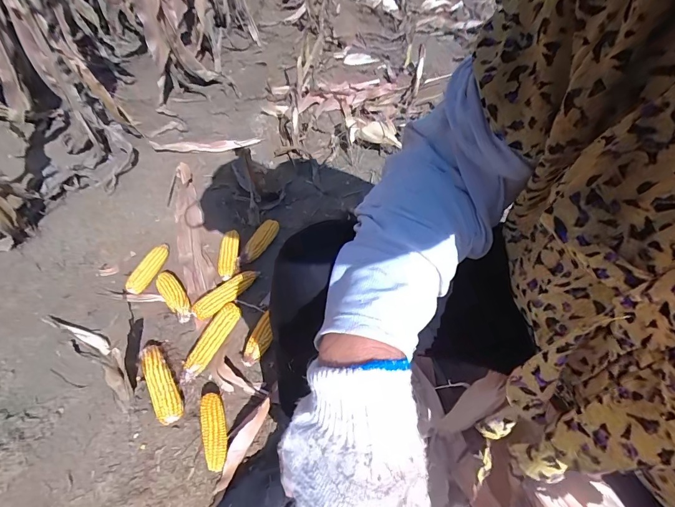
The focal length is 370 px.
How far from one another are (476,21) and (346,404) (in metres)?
2.633

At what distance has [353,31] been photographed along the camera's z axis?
2014mm

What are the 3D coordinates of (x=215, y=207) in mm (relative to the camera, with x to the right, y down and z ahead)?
(-368, -139, 1103)

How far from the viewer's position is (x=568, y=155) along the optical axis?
0.800 ft

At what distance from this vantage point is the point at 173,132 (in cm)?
130.4

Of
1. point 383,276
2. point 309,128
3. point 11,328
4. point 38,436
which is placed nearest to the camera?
point 383,276

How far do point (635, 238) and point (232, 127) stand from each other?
1.457m

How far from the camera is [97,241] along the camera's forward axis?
0.963 metres

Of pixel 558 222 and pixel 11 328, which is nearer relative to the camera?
pixel 558 222

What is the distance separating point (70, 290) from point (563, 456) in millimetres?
1017

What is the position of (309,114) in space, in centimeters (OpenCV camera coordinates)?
(-11.5, -56.2, 147.9)

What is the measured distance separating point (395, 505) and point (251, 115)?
1.465m

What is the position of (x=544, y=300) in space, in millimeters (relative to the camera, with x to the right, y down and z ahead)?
(150, 34, 265)

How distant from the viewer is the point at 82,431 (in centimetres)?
66.8

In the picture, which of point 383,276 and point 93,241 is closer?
point 383,276

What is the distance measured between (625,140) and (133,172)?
4.053 feet

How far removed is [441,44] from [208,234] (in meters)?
1.893

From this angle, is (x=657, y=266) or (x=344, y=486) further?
(x=344, y=486)

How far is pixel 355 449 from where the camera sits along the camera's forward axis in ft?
0.719

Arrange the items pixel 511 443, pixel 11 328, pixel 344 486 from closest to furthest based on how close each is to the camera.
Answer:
1. pixel 344 486
2. pixel 511 443
3. pixel 11 328

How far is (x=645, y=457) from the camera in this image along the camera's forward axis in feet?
0.657

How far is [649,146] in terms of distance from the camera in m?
0.194

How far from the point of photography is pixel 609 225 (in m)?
0.219
